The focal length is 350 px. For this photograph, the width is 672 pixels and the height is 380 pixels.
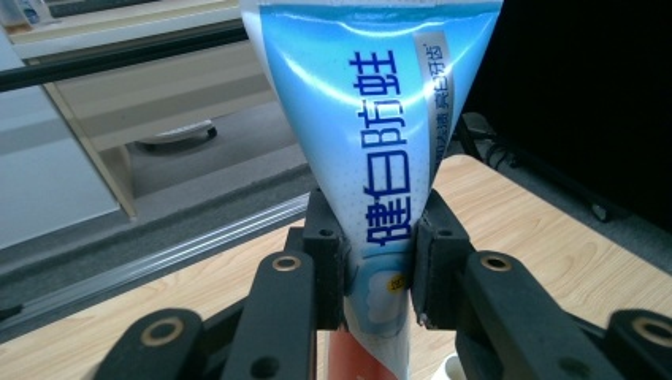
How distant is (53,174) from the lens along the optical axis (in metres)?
1.23

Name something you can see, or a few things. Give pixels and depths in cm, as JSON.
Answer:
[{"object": "tube", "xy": [373, 135], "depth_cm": 8.0}]

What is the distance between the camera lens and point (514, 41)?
4.564 feet

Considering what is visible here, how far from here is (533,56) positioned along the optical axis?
52.53 inches

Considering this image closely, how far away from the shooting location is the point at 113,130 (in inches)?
50.30

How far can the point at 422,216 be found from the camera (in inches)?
3.39

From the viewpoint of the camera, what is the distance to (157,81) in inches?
49.91

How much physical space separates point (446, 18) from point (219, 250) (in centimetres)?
133.7

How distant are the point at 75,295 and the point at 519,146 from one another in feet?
6.06

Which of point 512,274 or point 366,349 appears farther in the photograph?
point 366,349

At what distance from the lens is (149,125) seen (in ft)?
4.38

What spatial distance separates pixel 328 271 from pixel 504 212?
0.46 meters

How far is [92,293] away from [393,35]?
1.44 meters

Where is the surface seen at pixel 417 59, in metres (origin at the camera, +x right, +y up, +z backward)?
(0.019, 0.031, -0.081)

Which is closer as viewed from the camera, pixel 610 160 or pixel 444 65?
pixel 444 65

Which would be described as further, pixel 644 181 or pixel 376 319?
pixel 644 181

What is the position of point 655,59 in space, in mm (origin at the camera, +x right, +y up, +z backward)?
(931, 382, -999)

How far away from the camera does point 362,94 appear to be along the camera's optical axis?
7.9 centimetres
